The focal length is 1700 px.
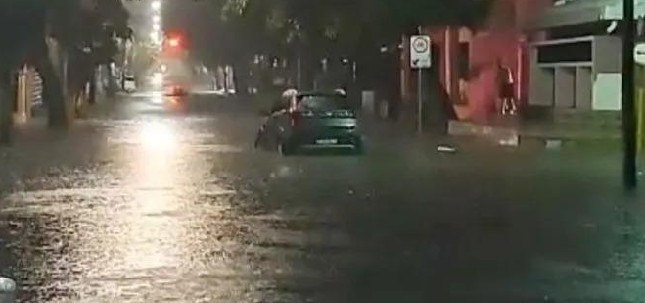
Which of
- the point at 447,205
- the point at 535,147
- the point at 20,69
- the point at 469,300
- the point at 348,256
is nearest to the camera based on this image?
the point at 469,300

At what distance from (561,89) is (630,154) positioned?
23.1 meters

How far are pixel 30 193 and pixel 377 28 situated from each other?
26.6 metres

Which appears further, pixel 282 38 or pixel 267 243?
pixel 282 38

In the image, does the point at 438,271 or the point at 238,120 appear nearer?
the point at 438,271

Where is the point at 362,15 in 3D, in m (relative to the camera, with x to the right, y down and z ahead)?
(1.16, -3.94, 49.19)

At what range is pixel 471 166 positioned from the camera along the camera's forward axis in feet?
103

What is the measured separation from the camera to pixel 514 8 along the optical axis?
5234 cm

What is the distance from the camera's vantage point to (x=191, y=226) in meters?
18.9

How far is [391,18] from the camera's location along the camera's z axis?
47871 millimetres

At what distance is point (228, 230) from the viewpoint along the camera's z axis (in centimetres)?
1835

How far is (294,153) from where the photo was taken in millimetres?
36413

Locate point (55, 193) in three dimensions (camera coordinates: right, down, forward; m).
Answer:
(-3.76, 0.59, 23.95)

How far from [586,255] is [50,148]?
24.6 m

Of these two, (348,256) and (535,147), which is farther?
(535,147)

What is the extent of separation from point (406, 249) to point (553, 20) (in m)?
29.4

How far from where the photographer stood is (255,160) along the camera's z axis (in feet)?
111

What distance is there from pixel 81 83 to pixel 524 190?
46869 millimetres

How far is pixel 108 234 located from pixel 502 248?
13.7 ft

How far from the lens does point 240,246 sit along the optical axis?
16.7 m

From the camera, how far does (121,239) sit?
17.3 m

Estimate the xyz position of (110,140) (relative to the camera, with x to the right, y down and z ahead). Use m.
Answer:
(-5.45, -0.28, 43.64)

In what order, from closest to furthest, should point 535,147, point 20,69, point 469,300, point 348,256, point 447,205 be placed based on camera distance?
point 469,300, point 348,256, point 447,205, point 535,147, point 20,69
